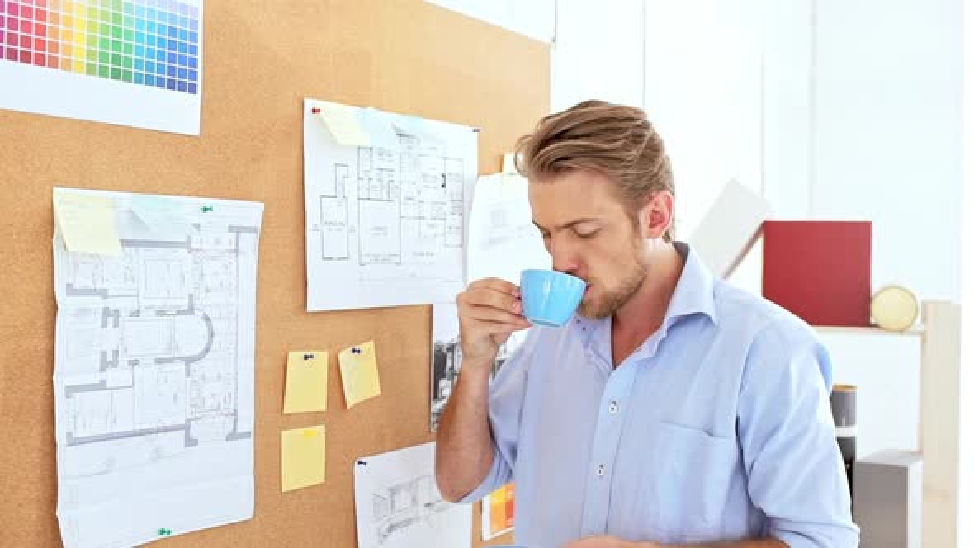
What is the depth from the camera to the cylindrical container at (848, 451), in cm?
204.1
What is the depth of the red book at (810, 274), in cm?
217.0
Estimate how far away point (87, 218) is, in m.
1.051
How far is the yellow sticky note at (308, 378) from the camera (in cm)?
133.0
